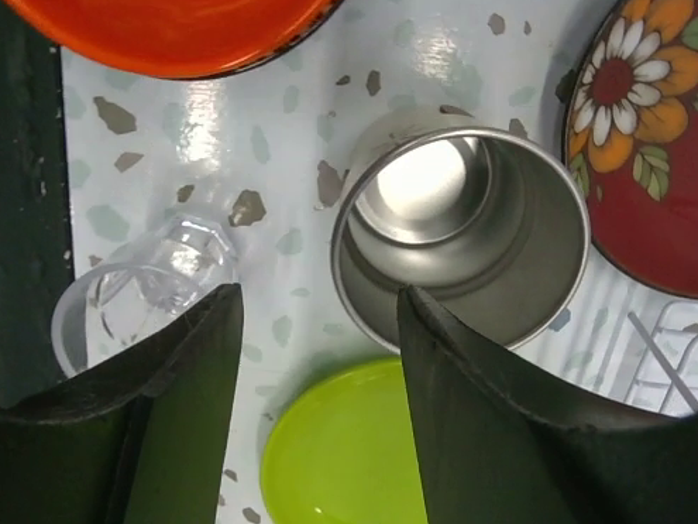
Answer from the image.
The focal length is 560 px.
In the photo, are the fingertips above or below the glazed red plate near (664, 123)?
below

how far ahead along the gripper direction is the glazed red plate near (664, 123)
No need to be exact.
10 cm

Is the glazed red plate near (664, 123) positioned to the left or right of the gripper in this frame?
right

